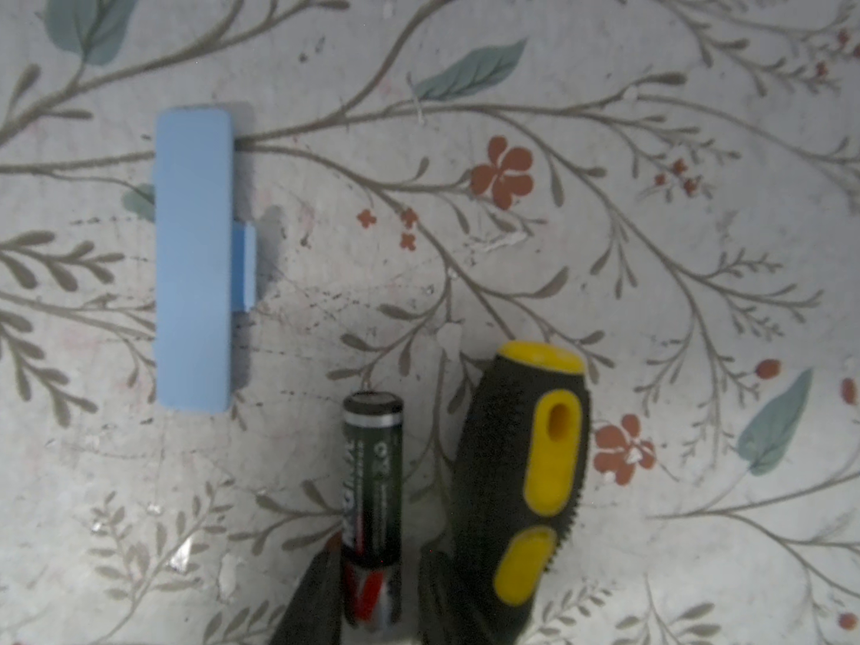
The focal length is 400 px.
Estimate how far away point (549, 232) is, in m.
0.101
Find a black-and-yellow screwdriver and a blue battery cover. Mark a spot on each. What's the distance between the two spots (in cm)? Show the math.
Black-and-yellow screwdriver: at (528, 489), depth ≈ 7.8 cm
Blue battery cover: at (194, 257), depth ≈ 8.3 cm
Difference across the image ≈ 8.1 cm
Depth difference = 8.3 - 7.8 = 0.5 cm
Distance = sqrt(difference across the image^2 + depth difference^2) = sqrt(8.1^2 + 0.5^2) = 8.1 cm
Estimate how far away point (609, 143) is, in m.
0.101
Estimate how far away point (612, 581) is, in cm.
11.4
